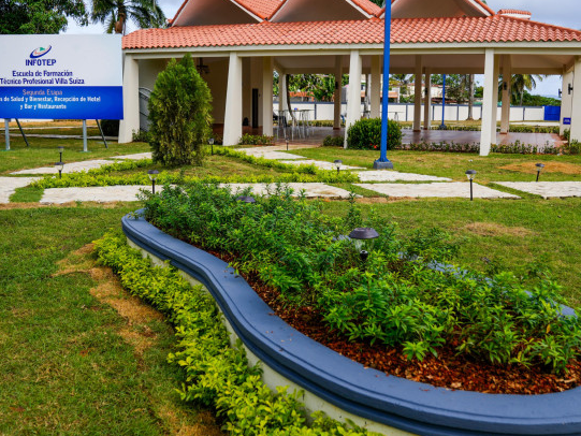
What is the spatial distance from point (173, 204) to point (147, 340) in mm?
1729

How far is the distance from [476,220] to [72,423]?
5.49 metres

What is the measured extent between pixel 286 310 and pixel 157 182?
6610mm

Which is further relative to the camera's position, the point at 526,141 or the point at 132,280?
the point at 526,141

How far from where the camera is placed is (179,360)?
356 cm

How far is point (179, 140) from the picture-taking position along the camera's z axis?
467 inches

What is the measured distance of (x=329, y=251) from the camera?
3408 millimetres

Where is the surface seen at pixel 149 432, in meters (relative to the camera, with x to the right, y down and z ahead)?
(-0.71, 1.09, 2.95)

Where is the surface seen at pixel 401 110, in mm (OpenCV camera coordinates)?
(10338, -10088, 52011)

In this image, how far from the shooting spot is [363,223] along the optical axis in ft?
14.7

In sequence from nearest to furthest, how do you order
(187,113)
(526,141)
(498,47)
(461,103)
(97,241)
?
1. (97,241)
2. (187,113)
3. (498,47)
4. (526,141)
5. (461,103)

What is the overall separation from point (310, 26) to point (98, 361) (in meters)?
17.6

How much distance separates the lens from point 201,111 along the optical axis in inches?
468

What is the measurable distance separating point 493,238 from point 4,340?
15.8 ft

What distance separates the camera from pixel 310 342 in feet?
9.69

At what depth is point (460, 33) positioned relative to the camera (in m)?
16.6

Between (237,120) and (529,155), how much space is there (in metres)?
9.45

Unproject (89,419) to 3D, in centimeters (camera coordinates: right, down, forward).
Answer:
(-105, 105, 305)

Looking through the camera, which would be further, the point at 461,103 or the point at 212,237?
the point at 461,103

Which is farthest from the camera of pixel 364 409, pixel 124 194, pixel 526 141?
pixel 526 141

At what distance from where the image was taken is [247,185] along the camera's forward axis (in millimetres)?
9755

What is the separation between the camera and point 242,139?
19.5 metres

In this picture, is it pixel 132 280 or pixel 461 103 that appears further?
pixel 461 103
